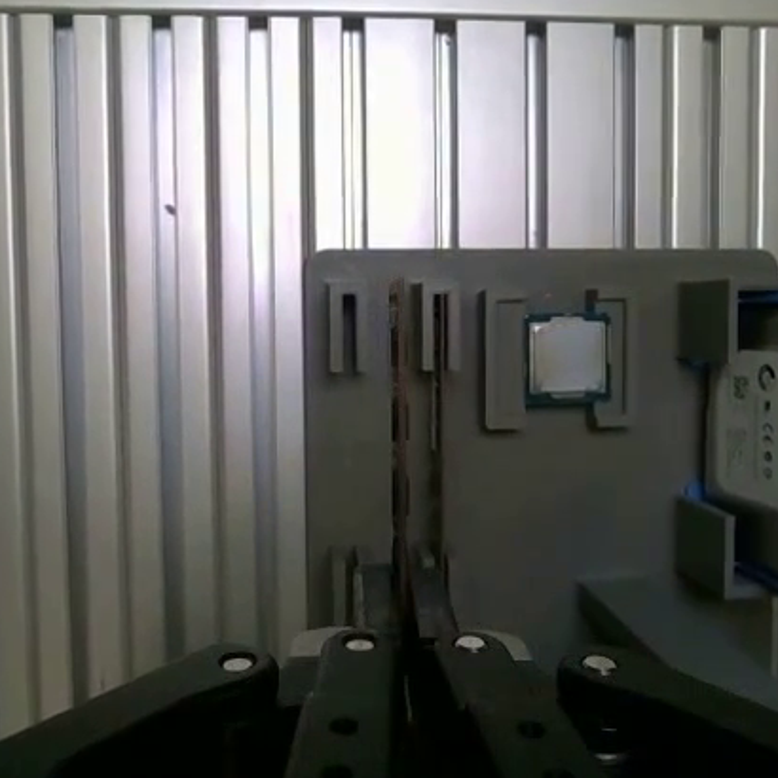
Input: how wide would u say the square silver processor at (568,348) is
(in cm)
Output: 3.3cm
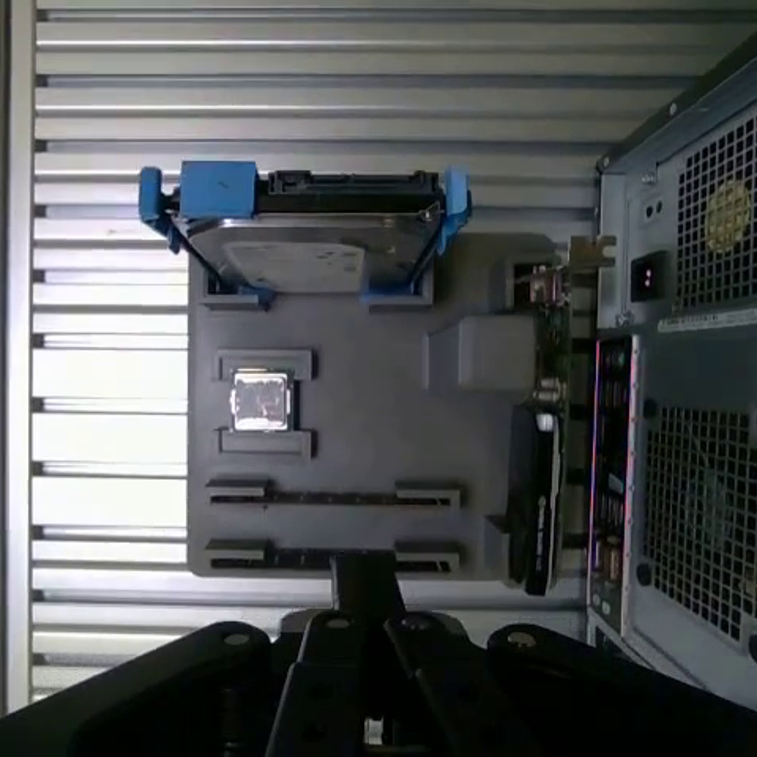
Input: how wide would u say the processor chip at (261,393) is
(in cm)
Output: 3.3cm
